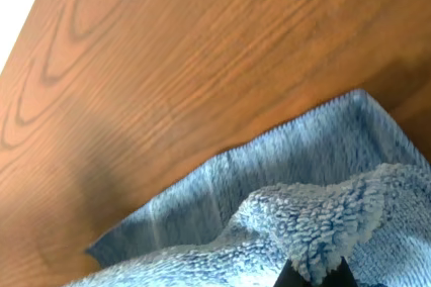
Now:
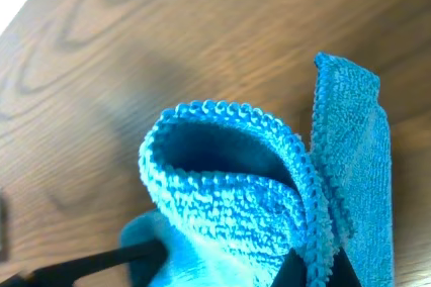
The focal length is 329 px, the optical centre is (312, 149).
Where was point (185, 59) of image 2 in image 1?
[130, 92]
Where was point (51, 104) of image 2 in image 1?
[39, 134]
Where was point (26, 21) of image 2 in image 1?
[18, 58]
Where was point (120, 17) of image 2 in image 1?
[82, 53]
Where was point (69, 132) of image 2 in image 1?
[53, 161]
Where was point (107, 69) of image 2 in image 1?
[76, 102]
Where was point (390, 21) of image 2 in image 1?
[281, 52]
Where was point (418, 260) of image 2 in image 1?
out of view
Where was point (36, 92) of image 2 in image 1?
[29, 123]
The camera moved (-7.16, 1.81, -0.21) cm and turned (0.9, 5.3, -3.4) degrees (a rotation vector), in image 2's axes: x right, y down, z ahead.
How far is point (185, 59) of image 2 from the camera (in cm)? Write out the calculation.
Same point in image 1: (130, 92)
Lens distortion: small
Without the rotation = (130, 92) rotated by (-0.9, -5.3, 3.4) degrees = (92, 82)
Disparity in x = 92 − 185 = -93 px
Pixels from centre = 92 − 312 = -220 px
Depth = (focal length × move right − pixels from centre × move ahead) / disparity = (329 × (-7.16) − (-220) × (-0.21)) / (-93) = (-2355.64 − 46.2) / (-93) = -2401.84 / (-93) = 25.8 cm
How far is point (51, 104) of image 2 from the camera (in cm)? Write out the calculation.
Same point in image 1: (39, 134)
Lens distortion: too large to triangulate
Estimated depth ≈ 36.6 cm
